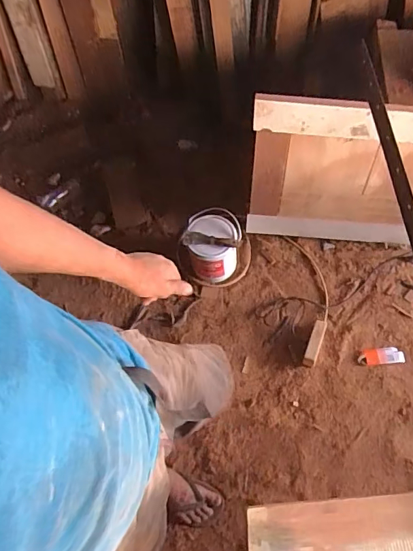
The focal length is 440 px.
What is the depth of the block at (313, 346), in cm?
149.7
